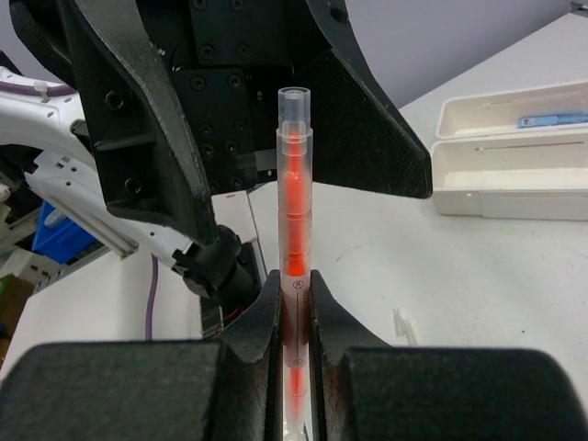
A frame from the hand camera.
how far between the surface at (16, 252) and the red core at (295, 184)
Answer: Looks like 308.1 cm.
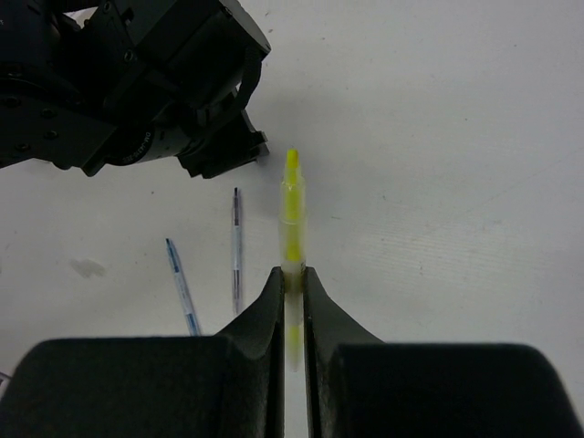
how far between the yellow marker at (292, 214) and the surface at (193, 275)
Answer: Looks like 31.8 cm.
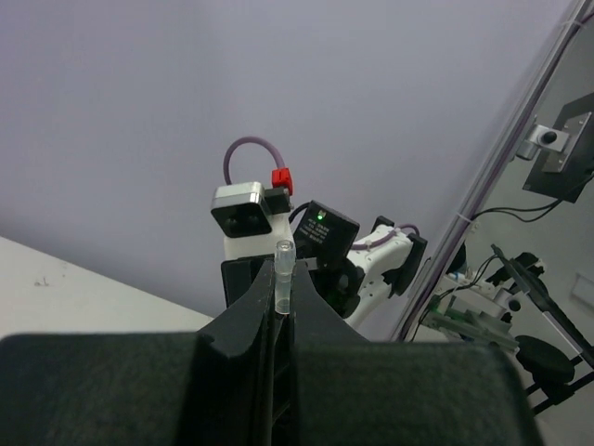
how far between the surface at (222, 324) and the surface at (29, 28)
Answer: Looks like 90.1 cm.
